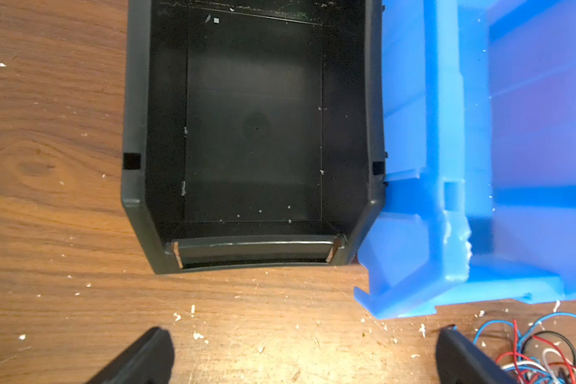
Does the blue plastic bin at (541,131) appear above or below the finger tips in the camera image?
In the camera image, the blue plastic bin at (541,131) is above the finger tips.
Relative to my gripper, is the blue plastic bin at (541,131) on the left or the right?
right
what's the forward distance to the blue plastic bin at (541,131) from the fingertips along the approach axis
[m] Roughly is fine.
Around 0.14 meters forward.
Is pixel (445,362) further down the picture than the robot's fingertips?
Yes.
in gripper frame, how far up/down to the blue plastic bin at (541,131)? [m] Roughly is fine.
Shift 0.02 meters up.
